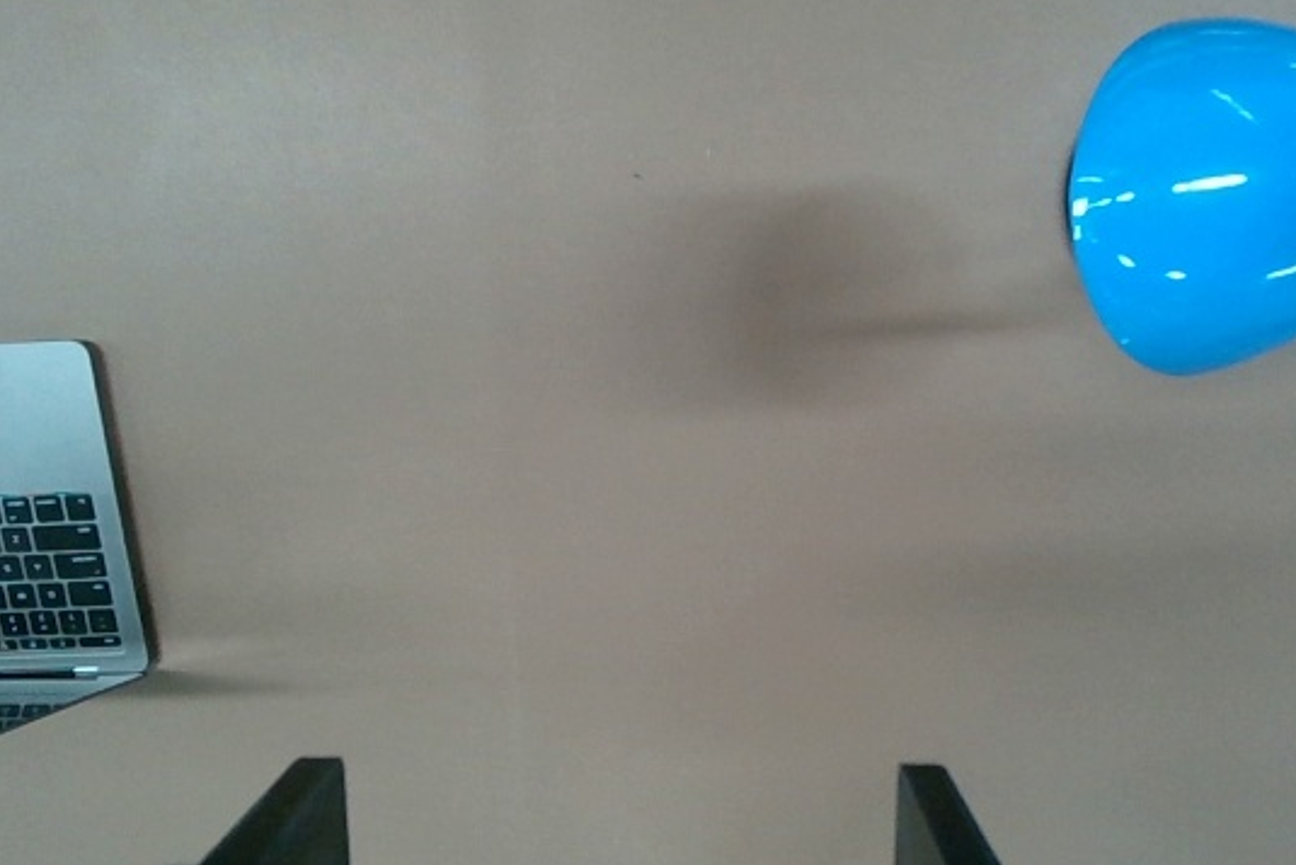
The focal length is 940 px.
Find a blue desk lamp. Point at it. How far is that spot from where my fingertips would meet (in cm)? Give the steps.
Where the fingertips would meet: at (629, 783), depth ~ 16.4 cm
Blue desk lamp: at (1253, 173), depth ~ 26.7 cm
Ahead = object depth - fingertip depth = 26.7 - 16.4 = 10.3 cm
Right of the fingertips ~ 17.2 cm
Down from the fingertips ~ -13.7 cm
Total distance = sqrt(ahead**2 + right**2 + down**2) = sqrt(10.3**2 + 17.2**2 + (-13.7)**2) = 24.3 cm
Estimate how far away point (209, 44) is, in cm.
51.2
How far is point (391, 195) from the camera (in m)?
0.528
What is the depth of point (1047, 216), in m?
0.524
